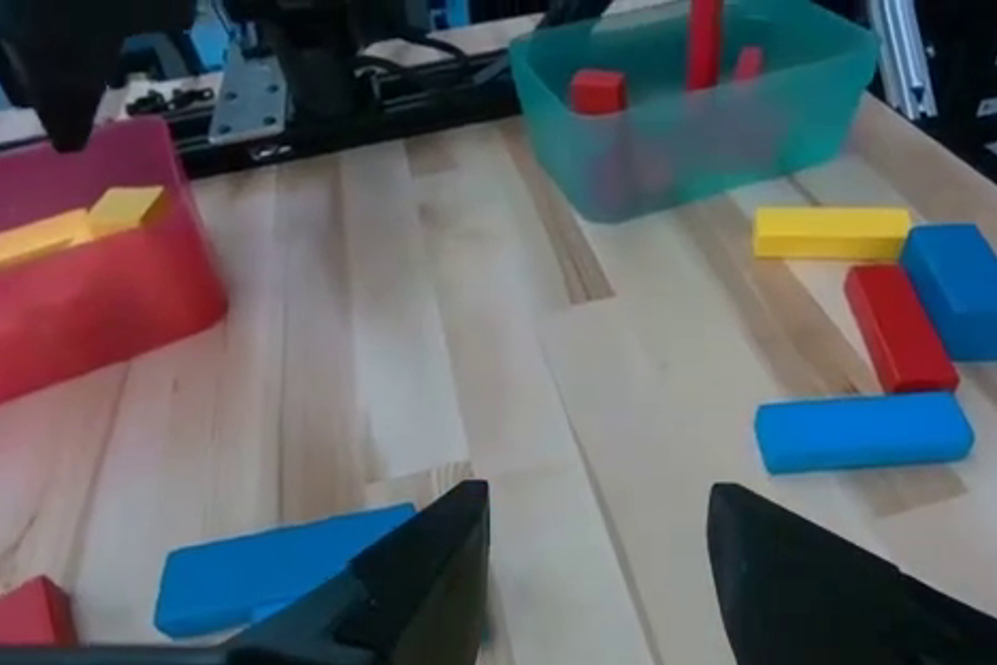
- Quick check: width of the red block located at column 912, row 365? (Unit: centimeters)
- about 2.7 cm
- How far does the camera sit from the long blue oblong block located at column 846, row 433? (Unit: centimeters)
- about 25.7 cm
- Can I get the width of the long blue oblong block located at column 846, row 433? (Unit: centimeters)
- about 2.7 cm
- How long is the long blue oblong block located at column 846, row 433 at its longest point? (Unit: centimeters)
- about 7.8 cm
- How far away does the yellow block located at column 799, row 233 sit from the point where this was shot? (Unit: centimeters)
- about 34.4 cm
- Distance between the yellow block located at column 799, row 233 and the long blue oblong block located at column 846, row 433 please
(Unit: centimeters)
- about 13.0 cm
